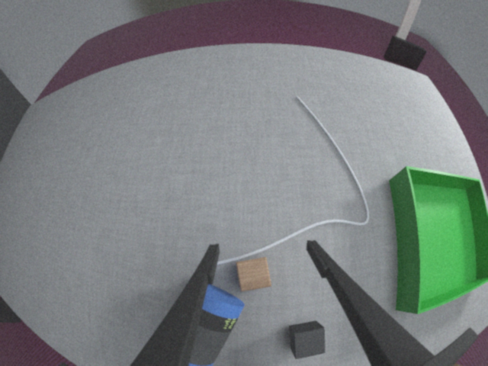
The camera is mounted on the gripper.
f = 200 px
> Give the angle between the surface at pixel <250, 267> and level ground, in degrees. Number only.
0
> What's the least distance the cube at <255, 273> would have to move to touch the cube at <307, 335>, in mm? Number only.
63
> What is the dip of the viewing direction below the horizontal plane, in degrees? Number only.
66
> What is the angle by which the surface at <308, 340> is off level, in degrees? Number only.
0
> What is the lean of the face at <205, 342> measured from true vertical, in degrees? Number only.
62
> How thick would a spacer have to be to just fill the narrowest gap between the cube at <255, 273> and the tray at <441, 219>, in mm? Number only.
196
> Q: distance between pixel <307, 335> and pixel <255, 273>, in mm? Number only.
96
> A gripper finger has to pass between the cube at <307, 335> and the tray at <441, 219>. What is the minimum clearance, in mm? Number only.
128
